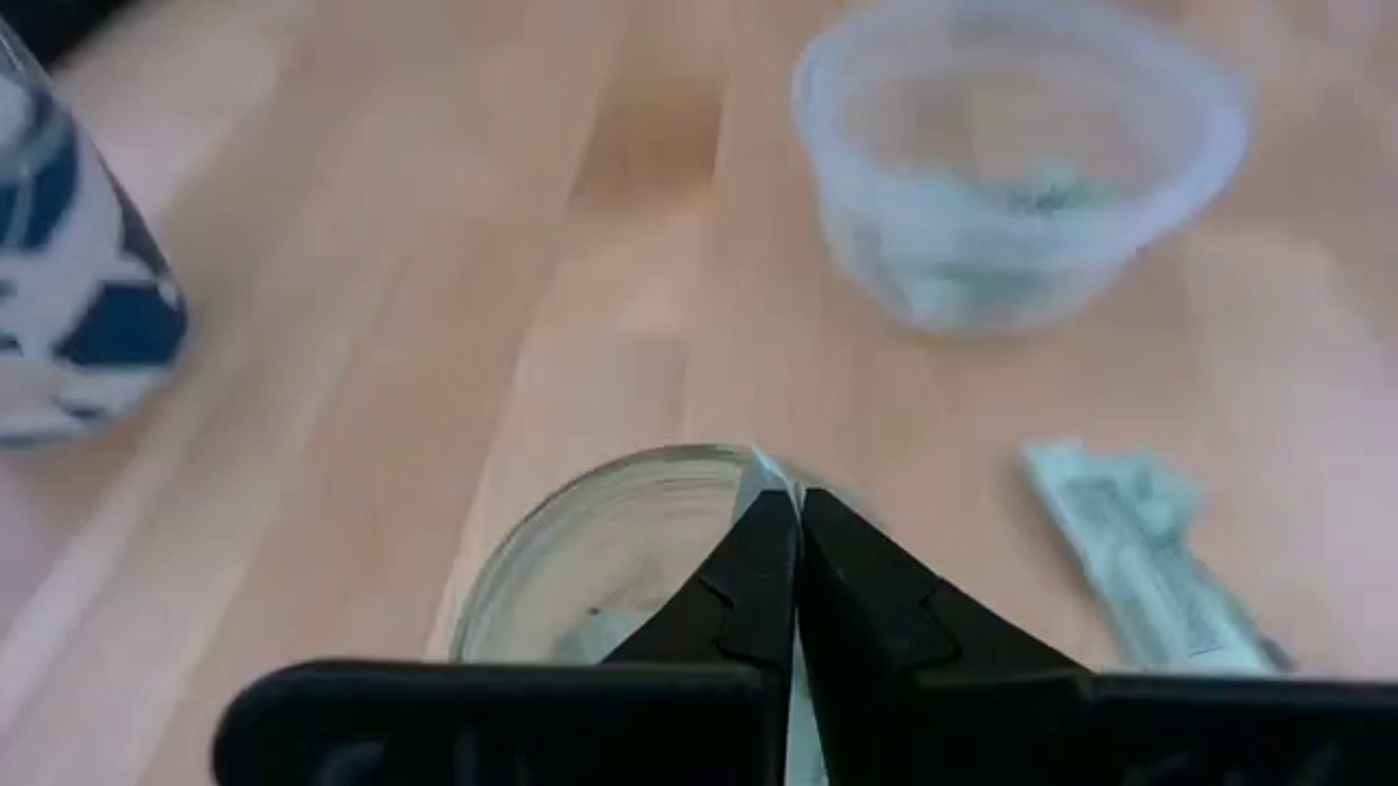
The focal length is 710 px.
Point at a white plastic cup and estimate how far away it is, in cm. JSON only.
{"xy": [1027, 132], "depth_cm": 21.9}
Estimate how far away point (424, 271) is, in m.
0.216
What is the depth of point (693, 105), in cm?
27.1
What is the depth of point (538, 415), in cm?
18.2
